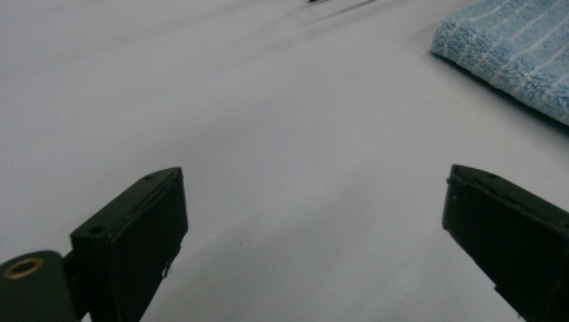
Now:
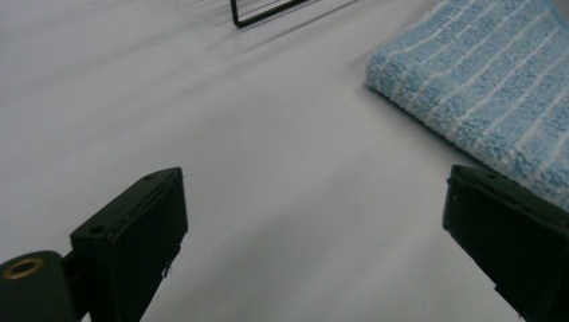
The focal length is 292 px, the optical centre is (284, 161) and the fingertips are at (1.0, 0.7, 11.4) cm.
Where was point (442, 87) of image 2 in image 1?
[510, 48]
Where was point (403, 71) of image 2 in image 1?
[473, 35]
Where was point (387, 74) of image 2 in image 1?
[457, 38]
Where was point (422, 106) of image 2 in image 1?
[490, 65]
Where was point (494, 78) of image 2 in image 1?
[554, 46]
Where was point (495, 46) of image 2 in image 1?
[553, 20]
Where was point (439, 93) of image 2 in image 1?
[508, 52]
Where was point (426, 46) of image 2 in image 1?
[488, 18]
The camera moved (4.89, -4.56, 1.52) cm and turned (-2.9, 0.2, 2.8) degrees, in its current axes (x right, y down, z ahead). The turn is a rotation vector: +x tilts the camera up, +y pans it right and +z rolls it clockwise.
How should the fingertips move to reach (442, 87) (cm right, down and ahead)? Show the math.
Same point in image 1: (510, 48)
Lens distortion: small
Without the rotation = (510, 48) rotated by (2.9, -0.2, -2.8) degrees = (507, 20)
Disparity in y = 20 - 87 = -67 px
Pixels from centre = 20 - 161 = -141 px
Depth = (focal length * move down - pixels from centre * move ahead) / disparity = (292 * (-4.56) - (-141) * 1.52) / (-67) = (-1331.52 - (-214.32)) / (-67) = -1117.2 / (-67) = 16.7 cm
Right of the camera = (x - centre x) * depth / focal length = (442 - 284) * 16.7 / 292 = 9.0 cm
Down from the camera = (y - centre y) * depth / focal length = (87 - 161) * 16.7 / 292 = -4.2 cm
From the fingertips = (right, down, depth) - fingertips = (9.0, -4.2, 16.7) - (1.0, 0.7, 11.4) = (8.0, -4.9, 5.3) cm
Between the fingers? no
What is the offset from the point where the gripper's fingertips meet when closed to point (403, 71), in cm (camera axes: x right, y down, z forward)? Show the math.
Same point in image 1: (473, 35)
Lens distortion: small
Without the rotation = (473, 35) rotated by (2.9, -0.2, -2.8) degrees = (469, 8)
Disparity in x = 469 - 403 = 66 px
Pixels from centre = 469 - 284 = 185 px
Depth = (focal length * move right - pixels from centre * move ahead) / disparity = (292 * 4.89 - 185 * 1.52) / 66 = (1427.88 - 281.2) / 66 = 1146.68 / 66 = 17.4 cm
Right of the camera = (x - centre x) * depth / focal length = (403 - 284) * 17.4 / 292 = 7.1 cm
Down from the camera = (y - centre y) * depth / focal length = (71 - 161) * 17.4 / 292 = -5.4 cm
From the fingertips = (right, down, depth) - fingertips = (7.1, -5.4, 17.4) - (1.0, 0.7, 11.4) = (6.1, -6.1, 6.0) cm
Between the fingers? no
